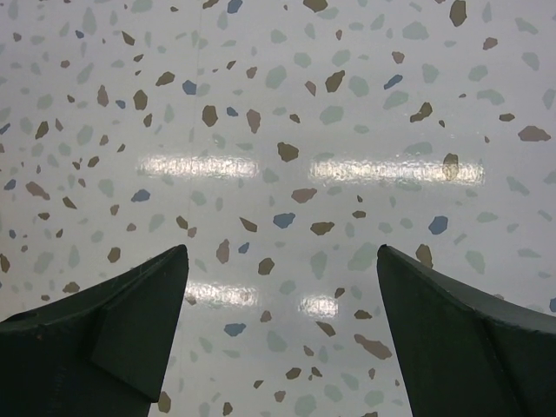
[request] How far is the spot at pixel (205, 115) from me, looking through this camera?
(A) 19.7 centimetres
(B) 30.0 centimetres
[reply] B
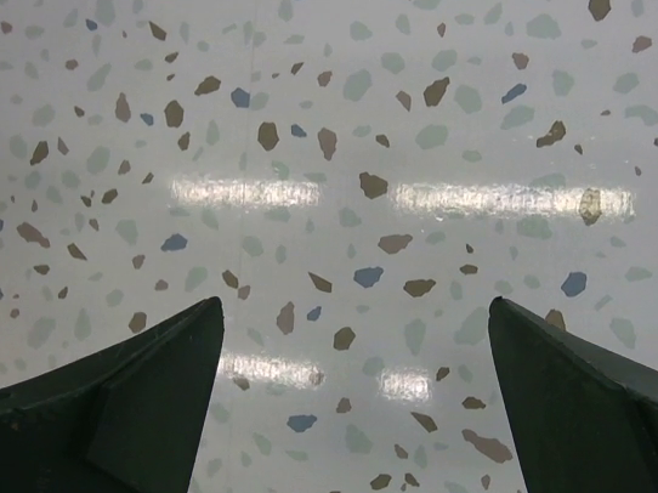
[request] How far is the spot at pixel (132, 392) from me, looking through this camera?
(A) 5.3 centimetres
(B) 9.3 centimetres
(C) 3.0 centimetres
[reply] B
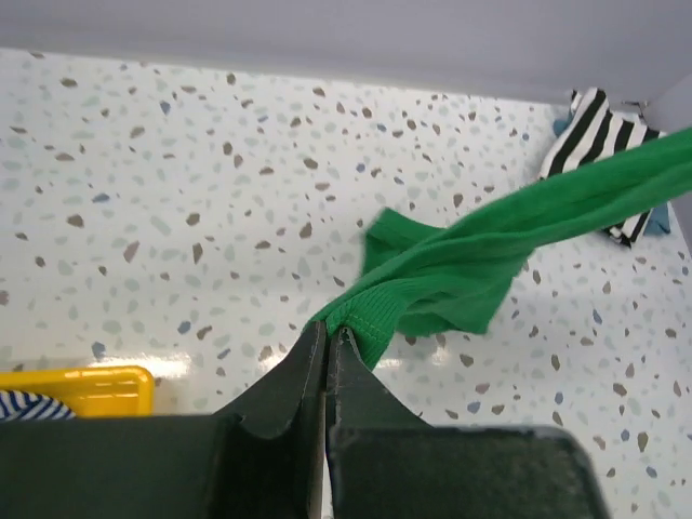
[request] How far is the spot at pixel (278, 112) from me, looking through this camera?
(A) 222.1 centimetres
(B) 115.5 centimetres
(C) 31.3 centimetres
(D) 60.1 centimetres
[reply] D
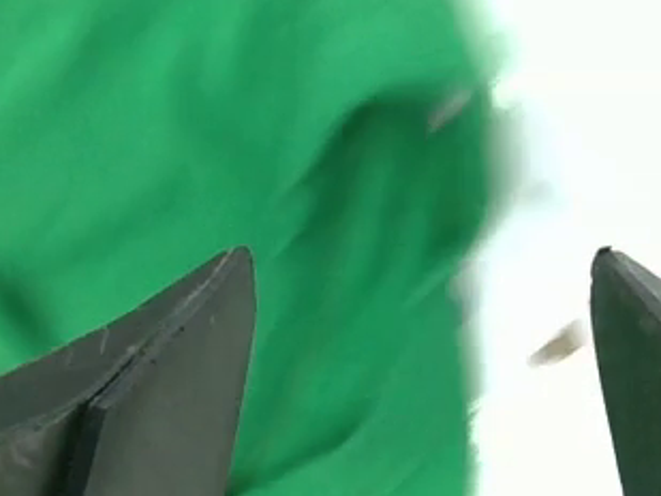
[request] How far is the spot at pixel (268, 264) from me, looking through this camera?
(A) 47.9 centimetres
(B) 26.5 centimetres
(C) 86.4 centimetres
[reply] B
